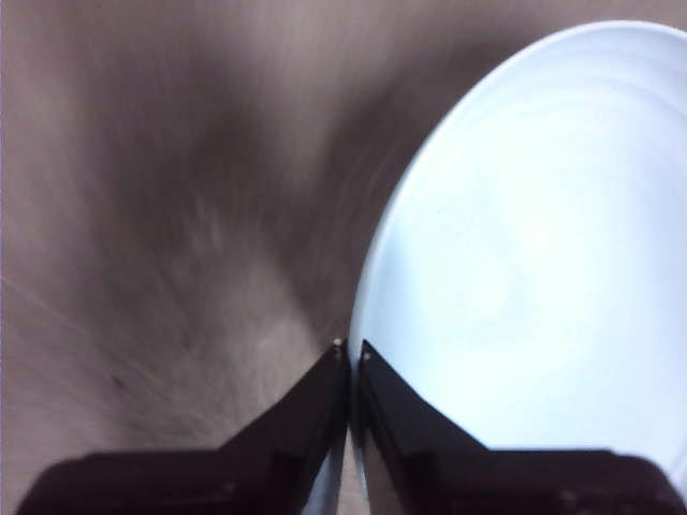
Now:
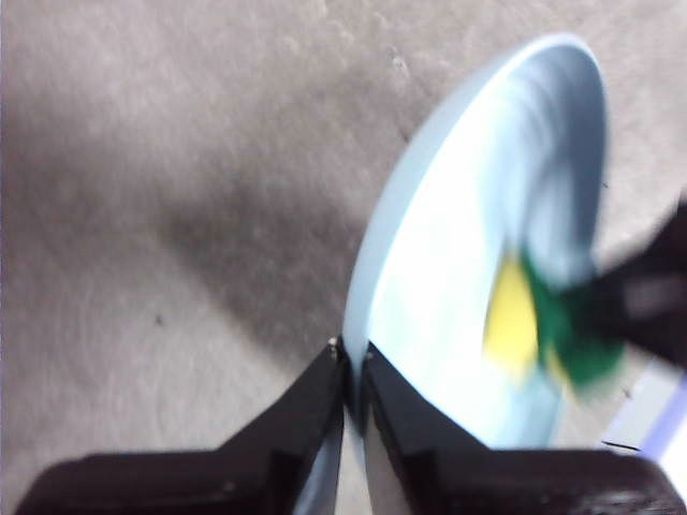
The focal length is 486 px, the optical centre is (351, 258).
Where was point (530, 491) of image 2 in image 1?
on the gripper
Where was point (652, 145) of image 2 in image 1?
out of view
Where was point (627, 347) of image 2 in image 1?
out of view
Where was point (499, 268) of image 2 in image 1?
out of view
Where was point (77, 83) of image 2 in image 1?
out of view
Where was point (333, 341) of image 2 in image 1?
on the gripper
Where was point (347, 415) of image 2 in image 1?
on the gripper
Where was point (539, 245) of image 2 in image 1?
out of view
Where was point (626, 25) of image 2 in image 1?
out of view
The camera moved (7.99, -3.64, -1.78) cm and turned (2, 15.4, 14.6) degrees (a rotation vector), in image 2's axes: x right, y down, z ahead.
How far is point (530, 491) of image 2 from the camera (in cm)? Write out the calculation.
Same point in image 1: it moves with the camera, so can't triangulate
Depth by eye ≈ 5.2 cm
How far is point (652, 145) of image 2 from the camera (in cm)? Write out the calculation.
Same point in image 1: out of view, so can't triangulate
Depth by eye ≈ 42.9 cm
